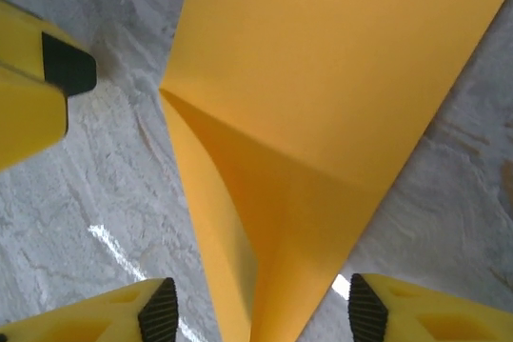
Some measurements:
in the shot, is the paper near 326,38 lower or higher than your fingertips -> The paper near 326,38 is higher in the shot.
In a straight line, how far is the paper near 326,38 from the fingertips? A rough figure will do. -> Around 8 centimetres to the paper near 326,38.
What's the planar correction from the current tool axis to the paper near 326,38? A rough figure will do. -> Move the gripper 2 centimetres to the right and 5 centimetres up.
